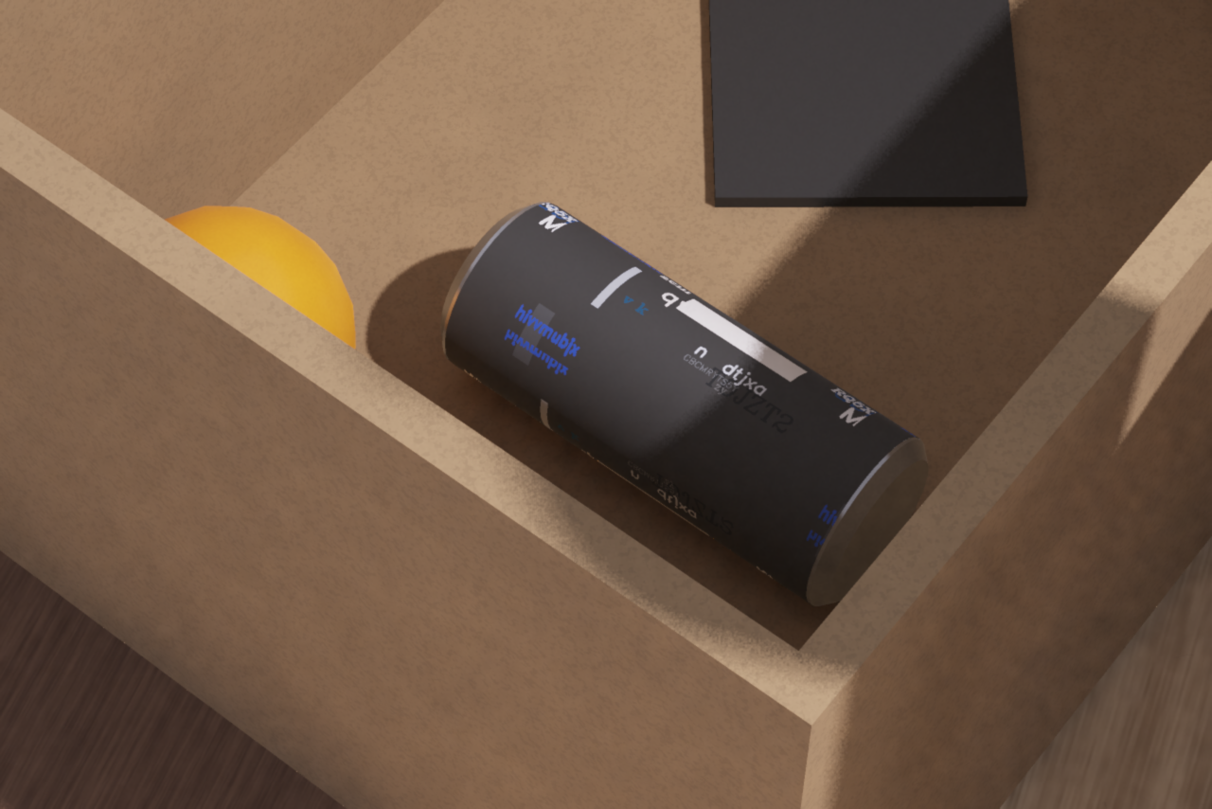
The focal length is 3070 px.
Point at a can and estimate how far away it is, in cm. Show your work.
Position in the image: (683, 401)
Endpoints: (627, 479), (733, 319)
Size in pixels = √((733 - 627)² + (479 - 319)²) = 192 px
Real size ≈ 5.2 cm
Distance from the camera = focal length · real size / size in pixels = 3070 · 5.2 / 192 = 83.1 cm
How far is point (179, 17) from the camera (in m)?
0.828
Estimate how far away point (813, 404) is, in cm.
81.2
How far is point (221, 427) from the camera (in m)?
0.671
